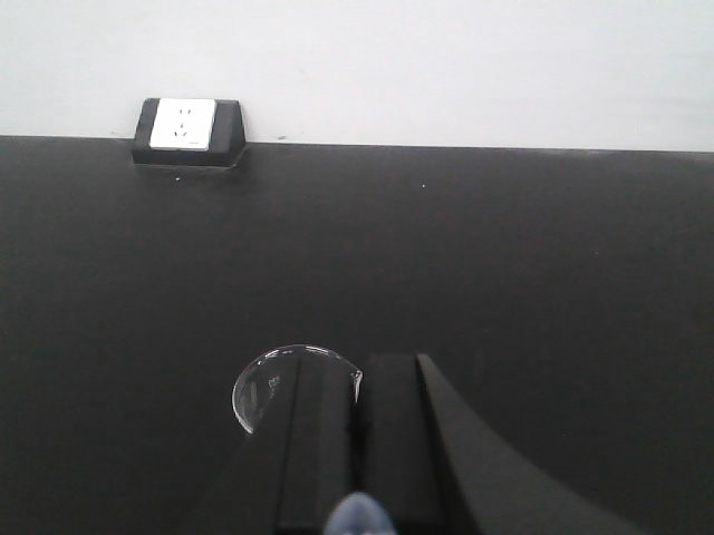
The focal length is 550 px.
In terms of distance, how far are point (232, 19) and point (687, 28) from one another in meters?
0.605

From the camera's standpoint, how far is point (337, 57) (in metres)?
0.787

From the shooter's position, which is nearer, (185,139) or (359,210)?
(359,210)

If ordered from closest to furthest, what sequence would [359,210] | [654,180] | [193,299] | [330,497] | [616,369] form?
[330,497]
[616,369]
[193,299]
[359,210]
[654,180]

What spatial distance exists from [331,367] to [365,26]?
727 millimetres

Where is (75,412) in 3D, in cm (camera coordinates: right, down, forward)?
(-22.3, 13.0, 44.1)

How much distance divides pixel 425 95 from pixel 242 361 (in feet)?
1.643

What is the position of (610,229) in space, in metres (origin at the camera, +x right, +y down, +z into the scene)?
(0.300, -0.025, 0.654)

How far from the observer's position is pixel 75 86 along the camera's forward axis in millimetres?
849

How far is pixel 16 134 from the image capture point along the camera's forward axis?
0.906 m

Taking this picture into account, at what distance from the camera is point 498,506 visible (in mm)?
69

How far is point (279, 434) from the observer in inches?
3.60

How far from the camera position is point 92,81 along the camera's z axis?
842 millimetres

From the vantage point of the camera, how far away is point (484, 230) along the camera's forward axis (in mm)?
657

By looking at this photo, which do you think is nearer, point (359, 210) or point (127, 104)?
point (359, 210)

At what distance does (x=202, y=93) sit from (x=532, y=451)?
2.240 feet

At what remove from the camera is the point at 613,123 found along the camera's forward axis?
2.650 feet

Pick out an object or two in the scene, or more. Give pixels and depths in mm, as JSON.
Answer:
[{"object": "socket box", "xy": [189, 128], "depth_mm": 813}]
